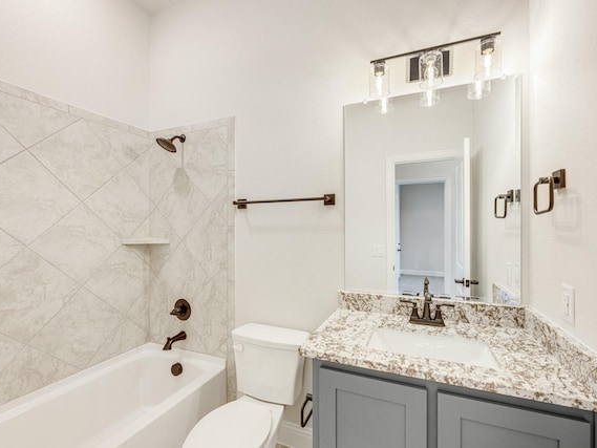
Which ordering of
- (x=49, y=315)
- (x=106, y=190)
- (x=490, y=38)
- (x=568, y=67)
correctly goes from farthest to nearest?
(x=106, y=190) > (x=49, y=315) > (x=490, y=38) > (x=568, y=67)

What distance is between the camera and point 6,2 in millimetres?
1492

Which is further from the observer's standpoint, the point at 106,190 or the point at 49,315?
the point at 106,190

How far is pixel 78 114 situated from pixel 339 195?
5.49 feet

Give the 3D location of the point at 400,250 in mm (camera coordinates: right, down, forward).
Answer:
(551, 142, 1533)

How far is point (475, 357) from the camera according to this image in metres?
1.15

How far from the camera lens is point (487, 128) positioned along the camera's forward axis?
4.48 feet

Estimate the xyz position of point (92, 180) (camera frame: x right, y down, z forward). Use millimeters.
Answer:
(-1317, -276, 1852)

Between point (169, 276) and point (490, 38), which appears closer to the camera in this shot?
point (490, 38)

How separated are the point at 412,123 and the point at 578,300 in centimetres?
101

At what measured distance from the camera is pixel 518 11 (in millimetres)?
1286

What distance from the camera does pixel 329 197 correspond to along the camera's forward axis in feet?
5.30

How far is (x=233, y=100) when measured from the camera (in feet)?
6.31

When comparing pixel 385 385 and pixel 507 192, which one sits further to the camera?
pixel 507 192

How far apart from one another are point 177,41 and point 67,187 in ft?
4.26

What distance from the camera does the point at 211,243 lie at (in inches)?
78.0

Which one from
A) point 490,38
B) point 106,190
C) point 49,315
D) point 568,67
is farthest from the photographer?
point 106,190

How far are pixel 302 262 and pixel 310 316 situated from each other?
32 cm

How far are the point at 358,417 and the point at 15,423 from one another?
5.43 feet

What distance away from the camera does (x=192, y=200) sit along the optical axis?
80.6 inches

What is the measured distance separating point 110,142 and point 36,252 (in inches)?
32.3

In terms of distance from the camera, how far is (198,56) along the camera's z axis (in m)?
2.05

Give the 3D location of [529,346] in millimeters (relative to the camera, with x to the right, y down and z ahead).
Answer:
(888, 472, 1081)
